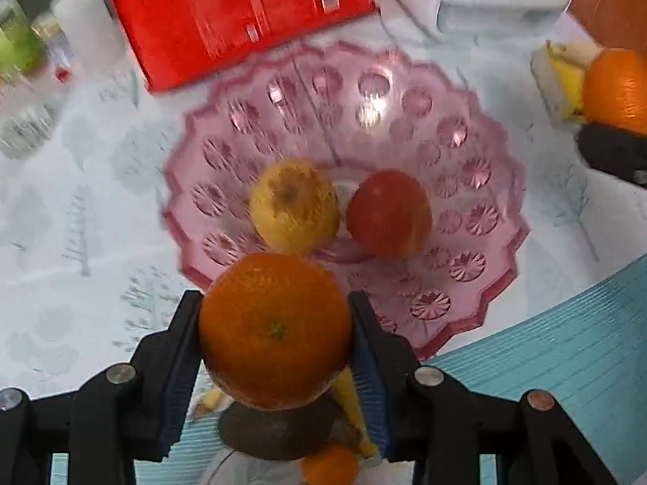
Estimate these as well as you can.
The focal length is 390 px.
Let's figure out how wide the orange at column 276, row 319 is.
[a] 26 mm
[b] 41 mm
[b] 41 mm
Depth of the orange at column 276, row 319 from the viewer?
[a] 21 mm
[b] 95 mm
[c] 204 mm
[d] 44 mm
[b] 95 mm
